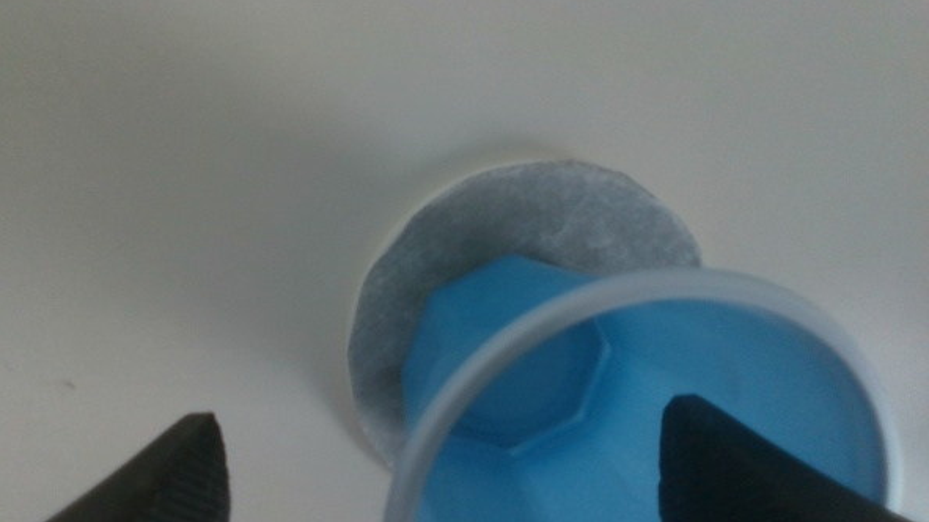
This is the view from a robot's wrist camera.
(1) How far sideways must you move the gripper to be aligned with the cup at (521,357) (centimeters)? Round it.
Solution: About 2cm right, I think.
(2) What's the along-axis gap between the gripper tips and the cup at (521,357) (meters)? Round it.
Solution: Still 0.05m.
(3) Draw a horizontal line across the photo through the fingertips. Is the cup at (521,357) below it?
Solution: No.
